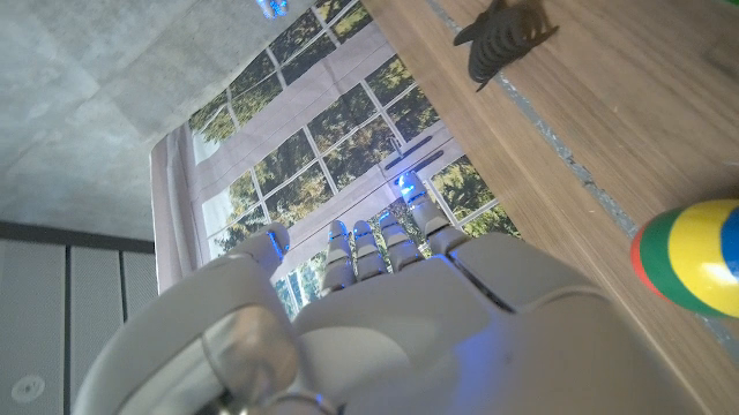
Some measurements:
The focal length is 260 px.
Identify the one closer to the camera: pixel (557, 157) or pixel (455, 158).
A. pixel (557, 157) B. pixel (455, 158)
A.
Pixel (345, 167) further away than pixel (114, 146)?
A. Yes B. No
B.
Give the depth of pixel (331, 58) relative to the camera.
A. 20.1 cm B. 74.7 cm C. 38.8 cm D. 10.4 cm
B.
Report the depth value at pixel (90, 27).
A. 110.3 cm B. 67.8 cm
B.
